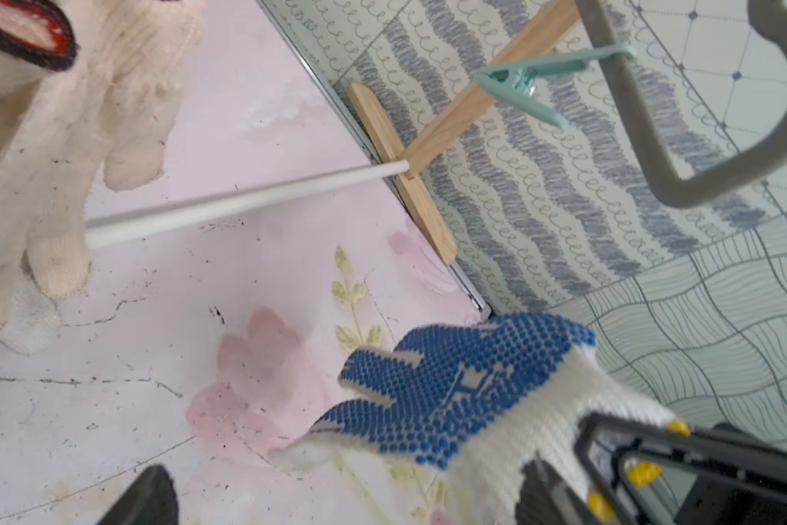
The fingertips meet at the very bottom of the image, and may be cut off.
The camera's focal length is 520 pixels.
Projected onto the approach axis, the distance from the fingertips to the blue-palmed glove comes to 85 mm.
Compared with the fingertips, the blue-palmed glove sits off to the side by 51 mm to the right.
